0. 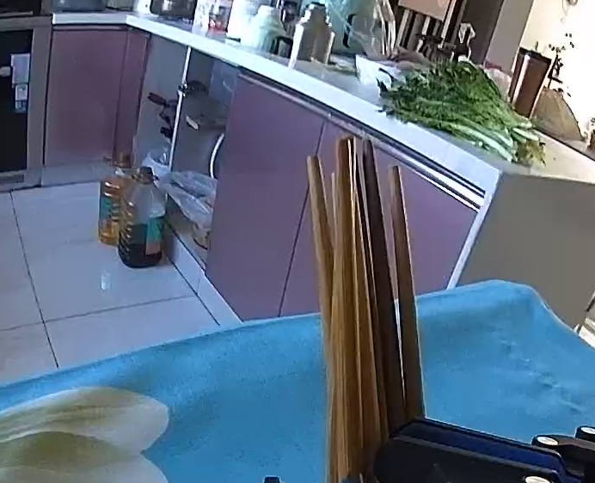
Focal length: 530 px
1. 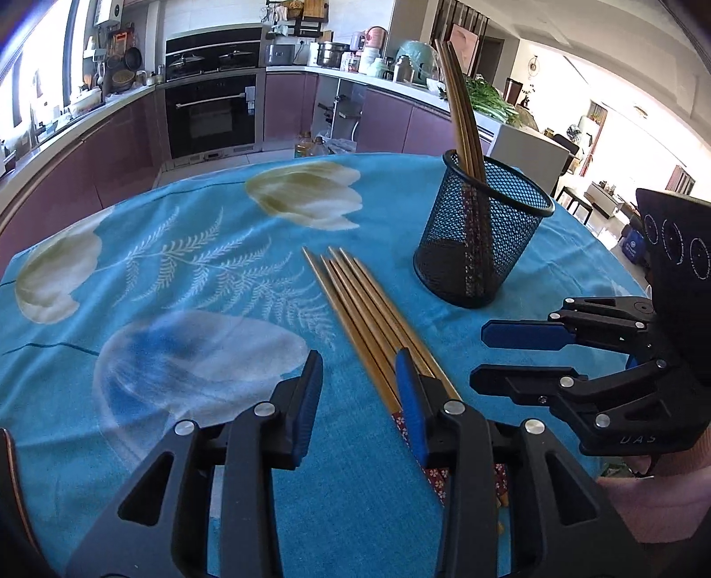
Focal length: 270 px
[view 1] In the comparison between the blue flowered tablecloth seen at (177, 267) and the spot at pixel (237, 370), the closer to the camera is the spot at pixel (237, 370).
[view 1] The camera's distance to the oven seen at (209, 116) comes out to 5.3 ft.
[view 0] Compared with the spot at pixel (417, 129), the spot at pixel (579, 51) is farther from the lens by 11.2 ft.
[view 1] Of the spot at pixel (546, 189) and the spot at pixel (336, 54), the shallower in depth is the spot at pixel (546, 189).
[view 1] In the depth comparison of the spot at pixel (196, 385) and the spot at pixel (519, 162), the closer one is the spot at pixel (196, 385).
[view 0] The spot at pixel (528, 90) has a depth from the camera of 3.6 ft.
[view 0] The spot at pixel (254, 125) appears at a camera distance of 4.2 ft.
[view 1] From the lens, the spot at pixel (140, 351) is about 0.4 ft away.
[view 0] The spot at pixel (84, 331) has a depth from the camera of 4.7 ft.
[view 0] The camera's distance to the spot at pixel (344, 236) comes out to 0.5 ft.
